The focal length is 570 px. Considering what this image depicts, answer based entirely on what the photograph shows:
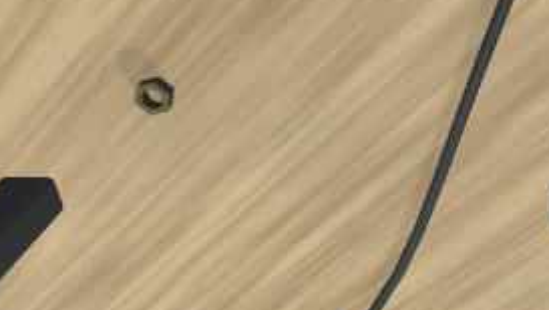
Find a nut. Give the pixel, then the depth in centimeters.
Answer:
(149, 101), 18.5 centimeters

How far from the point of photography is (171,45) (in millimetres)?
176

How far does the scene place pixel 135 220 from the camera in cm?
21.2

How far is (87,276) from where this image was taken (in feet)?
0.75

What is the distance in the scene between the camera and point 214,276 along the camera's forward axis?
221 millimetres

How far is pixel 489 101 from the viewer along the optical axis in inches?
6.61

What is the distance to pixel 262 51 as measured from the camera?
172 mm

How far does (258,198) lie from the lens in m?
0.20
